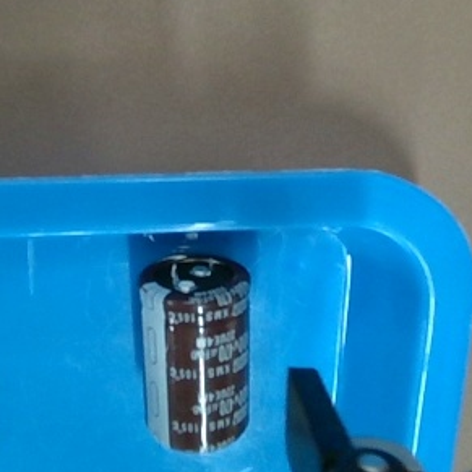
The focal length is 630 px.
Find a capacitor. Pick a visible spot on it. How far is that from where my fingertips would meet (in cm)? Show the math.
Where the fingertips would meet: at (134, 414), depth ≈ 16.4 cm
Capacitor: at (201, 349), depth ≈ 16.0 cm
Forward = object depth - fingertip depth = 16.0 - 16.4 = -0.4 cm
Right of the fingertips ≈ 1.7 cm
Down from the fingertips ≈ -1.8 cm
Straight-line distance = √(forward² + right² + down²) = √((-0.4)² + 1.7² + (-1.8)²) = 2.5 cm
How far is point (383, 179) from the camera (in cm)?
14.7
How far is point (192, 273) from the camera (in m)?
0.168
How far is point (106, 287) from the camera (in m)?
0.184
